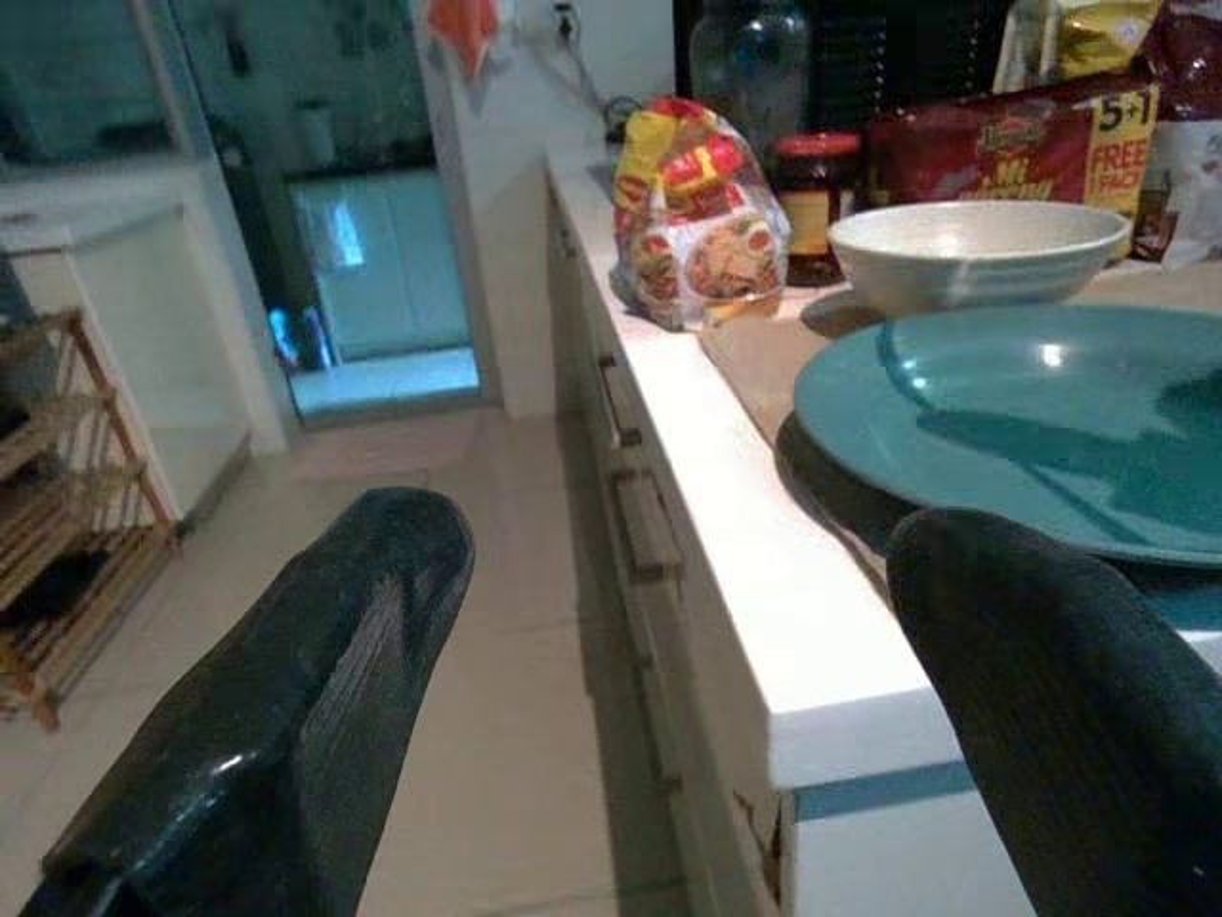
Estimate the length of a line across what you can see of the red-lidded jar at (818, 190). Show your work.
True size ≈ 10.5 cm
Opposite edges: (818, 134), (818, 285)
Size in pixels = 285 - 134 = 151 px
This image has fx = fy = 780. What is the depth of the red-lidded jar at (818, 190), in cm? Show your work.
Distance from the camera = focal length * true size / size in pixels = 780 * 10.5 / 151 = 54.2 cm
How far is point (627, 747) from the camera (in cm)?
106.3
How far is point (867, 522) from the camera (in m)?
0.288
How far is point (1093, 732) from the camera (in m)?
0.064
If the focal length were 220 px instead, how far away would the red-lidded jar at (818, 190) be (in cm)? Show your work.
Distance from the camera = focal length * true size / size in pixels = 220 * 10.5 / 151 = 15.3 cm
